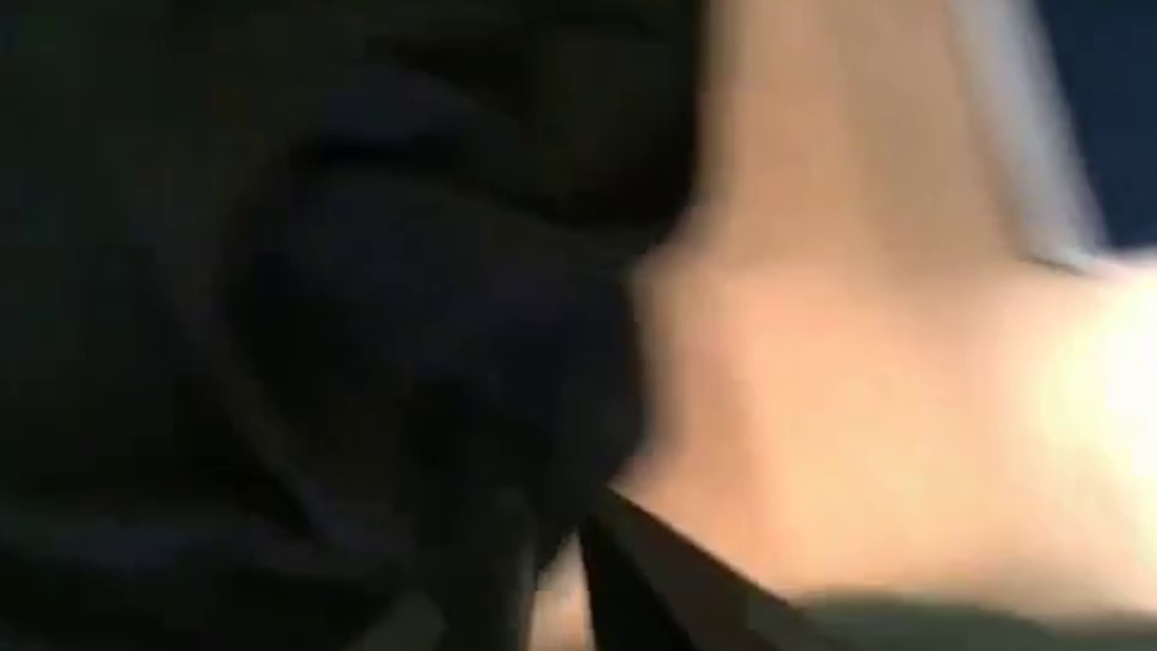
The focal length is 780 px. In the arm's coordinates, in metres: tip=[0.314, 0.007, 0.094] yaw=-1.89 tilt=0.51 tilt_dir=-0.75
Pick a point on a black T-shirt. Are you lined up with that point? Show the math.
Black T-shirt: pixel (178, 239)
Going straight down, the gripper lands at: (425, 518)
Offset right in the picture ~ -0.064 m
Offset up in the picture ~ 0.068 m
Picture right, in the arm's axes = (cos(yaw), sin(yaw)) = (cos(-1.89), sin(-1.89)) = (-0.314, -0.949)
Picture up, in the arm's axes = (-sin(yaw), cos(yaw)) = (0.949, -0.314)
Move = offset right * picture right + offset up * picture up = -0.064 * (-0.314, -0.949) + 0.068 * (0.949, -0.314) = (0.085, 0.039) m
Goal = tip + move = (0.314, 0.007) + (0.085, 0.039) = (0.399, 0.046) m
Length of the move = sqrt(0.085**2 + 0.039**2) = 0.094 m
Lined up (within 0.02 m)? 0.094 >= 0.02, so no
